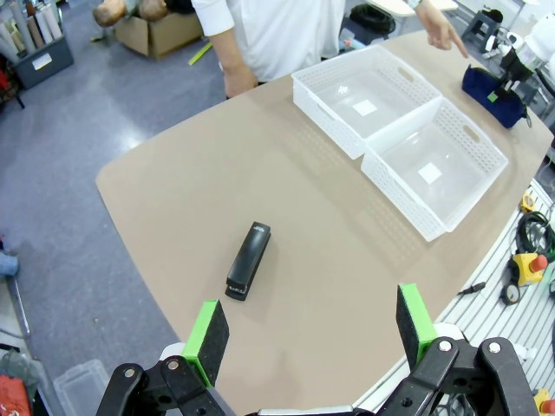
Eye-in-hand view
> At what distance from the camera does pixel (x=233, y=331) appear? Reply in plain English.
Estimated at 442 millimeters.
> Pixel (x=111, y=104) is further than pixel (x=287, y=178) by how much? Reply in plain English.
1294 millimeters, approximately.
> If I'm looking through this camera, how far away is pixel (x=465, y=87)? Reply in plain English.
Roughly 763 millimeters.
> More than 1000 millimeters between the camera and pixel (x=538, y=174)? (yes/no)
yes
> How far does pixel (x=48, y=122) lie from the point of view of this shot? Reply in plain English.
Looks like 1769 millimeters.
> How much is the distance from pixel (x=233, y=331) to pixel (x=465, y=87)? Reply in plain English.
About 882 millimeters.
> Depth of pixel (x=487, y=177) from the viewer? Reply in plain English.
It's 586 millimeters away.
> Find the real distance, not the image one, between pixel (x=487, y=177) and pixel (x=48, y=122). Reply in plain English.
Around 2499 millimeters, point to point.
